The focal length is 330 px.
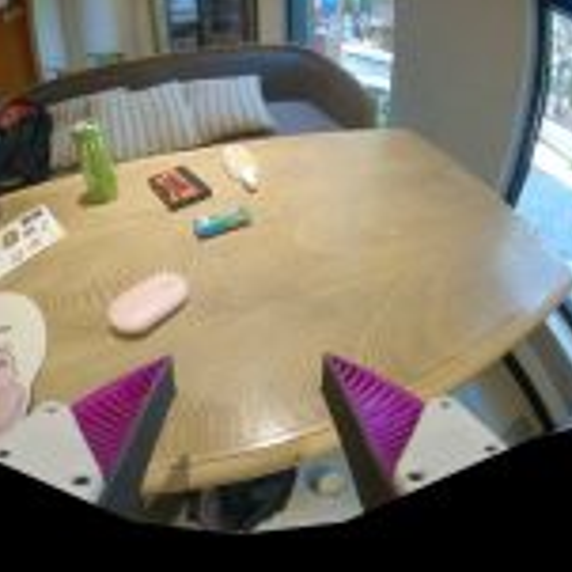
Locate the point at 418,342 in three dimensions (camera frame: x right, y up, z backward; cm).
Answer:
(15.3, -6.9, -35.6)

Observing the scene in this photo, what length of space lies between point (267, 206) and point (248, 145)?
242 mm

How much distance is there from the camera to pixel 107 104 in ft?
3.594

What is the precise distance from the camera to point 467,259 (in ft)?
1.483

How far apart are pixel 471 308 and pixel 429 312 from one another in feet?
0.218

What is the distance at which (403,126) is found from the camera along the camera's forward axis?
1307mm

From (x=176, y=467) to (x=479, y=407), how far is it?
108.6cm

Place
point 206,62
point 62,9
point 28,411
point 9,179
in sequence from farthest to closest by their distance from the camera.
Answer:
point 62,9, point 206,62, point 9,179, point 28,411

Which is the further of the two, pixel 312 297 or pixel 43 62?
pixel 43 62

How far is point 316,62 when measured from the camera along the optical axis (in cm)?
131.6

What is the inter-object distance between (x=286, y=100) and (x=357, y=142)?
0.928 metres

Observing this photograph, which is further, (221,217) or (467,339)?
(221,217)

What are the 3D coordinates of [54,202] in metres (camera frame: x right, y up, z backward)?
(-0.454, 0.152, -0.524)

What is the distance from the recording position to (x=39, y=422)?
0.080m

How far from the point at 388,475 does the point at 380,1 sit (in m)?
1.993

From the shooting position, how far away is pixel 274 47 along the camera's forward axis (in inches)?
52.57

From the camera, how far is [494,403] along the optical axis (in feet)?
3.137

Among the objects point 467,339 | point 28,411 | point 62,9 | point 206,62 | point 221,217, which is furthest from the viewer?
point 62,9

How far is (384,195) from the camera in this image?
0.560m

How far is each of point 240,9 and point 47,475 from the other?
122.05 inches

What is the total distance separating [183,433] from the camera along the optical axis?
0.919 feet

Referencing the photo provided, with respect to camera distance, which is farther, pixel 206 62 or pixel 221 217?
pixel 206 62

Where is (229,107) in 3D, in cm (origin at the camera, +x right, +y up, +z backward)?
(-21.5, 71.2, -118.3)
